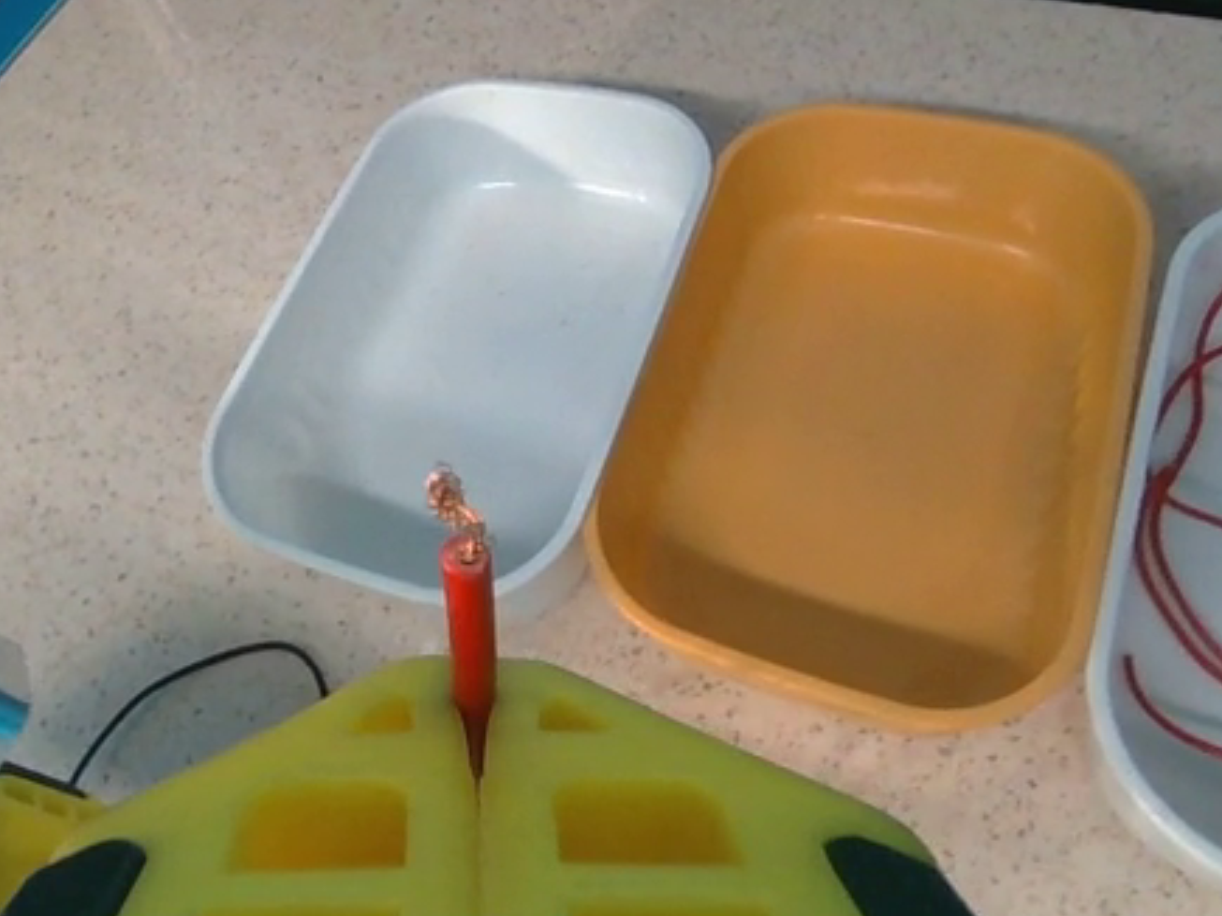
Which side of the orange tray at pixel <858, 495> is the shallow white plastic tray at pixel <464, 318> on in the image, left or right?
left
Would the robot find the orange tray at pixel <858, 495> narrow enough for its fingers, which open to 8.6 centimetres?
no
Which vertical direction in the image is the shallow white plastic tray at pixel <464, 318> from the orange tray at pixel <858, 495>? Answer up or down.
up
